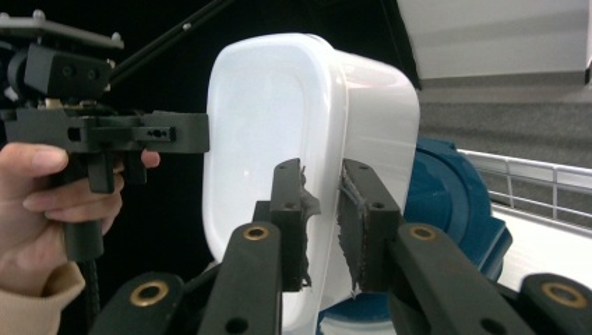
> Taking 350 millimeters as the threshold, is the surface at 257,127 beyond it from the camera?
No
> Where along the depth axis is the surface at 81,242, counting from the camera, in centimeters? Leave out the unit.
22.1
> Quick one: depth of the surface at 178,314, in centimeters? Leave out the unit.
5.0
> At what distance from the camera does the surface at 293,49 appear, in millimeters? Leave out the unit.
113
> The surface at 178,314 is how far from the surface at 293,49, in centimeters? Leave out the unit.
9.5
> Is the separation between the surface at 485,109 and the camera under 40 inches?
No
